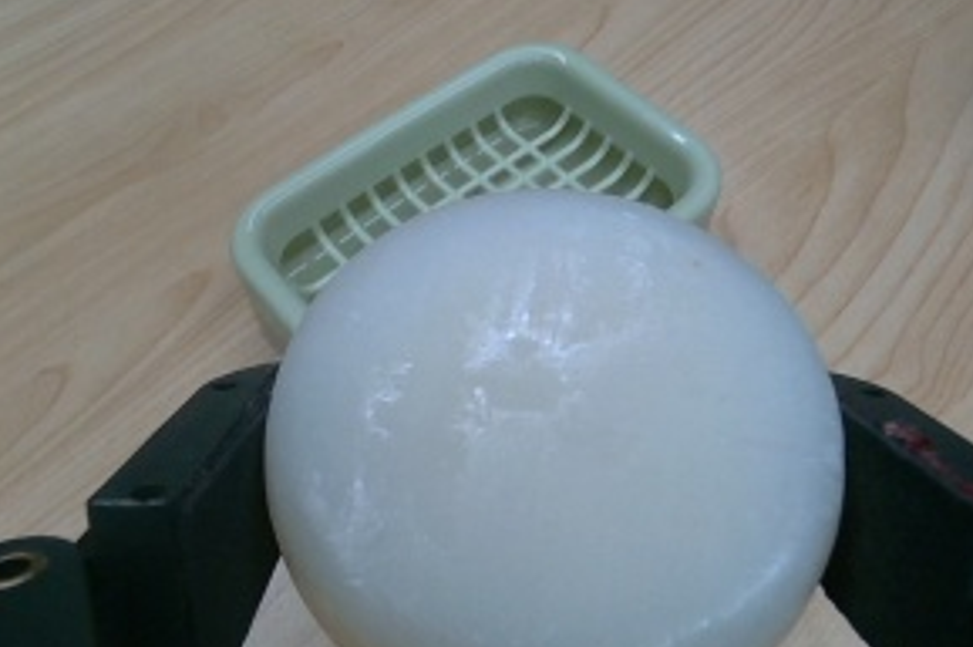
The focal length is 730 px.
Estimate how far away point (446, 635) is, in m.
0.061
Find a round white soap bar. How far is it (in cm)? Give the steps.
Position in the image: (557, 426)
Endpoints: (267, 470), (840, 470)
Apparent size = 840 - 267 = 573 px
Actual size: about 5.5 cm
Depth = focal length * actual size / apparent size = 730 * 5.5 / 573 = 7.0 cm
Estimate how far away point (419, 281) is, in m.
0.072
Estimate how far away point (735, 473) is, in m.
0.065
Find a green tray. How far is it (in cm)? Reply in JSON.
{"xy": [530, 126], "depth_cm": 22.7}
